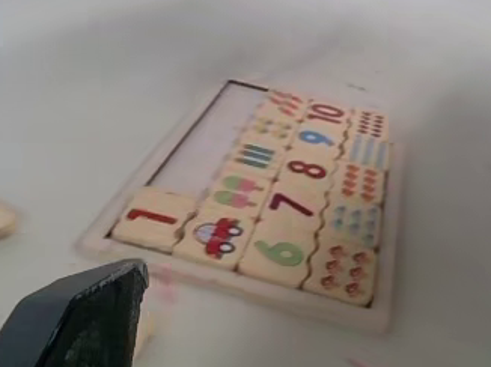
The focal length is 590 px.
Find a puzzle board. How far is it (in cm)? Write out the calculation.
Position in the image: (264, 200)
Edge pixels: (145, 163), (398, 226)
Apparent span = sqrt((398 - 145)^2 + (226 - 163)^2) = 261 px
Actual span ≈ 12.8 cm
Distance from the camera = focal length * actual span / apparent span = 590 * 12.8 / 261 = 28.9 cm
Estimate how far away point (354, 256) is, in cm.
26.2
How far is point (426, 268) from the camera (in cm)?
27.1
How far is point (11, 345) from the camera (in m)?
0.067
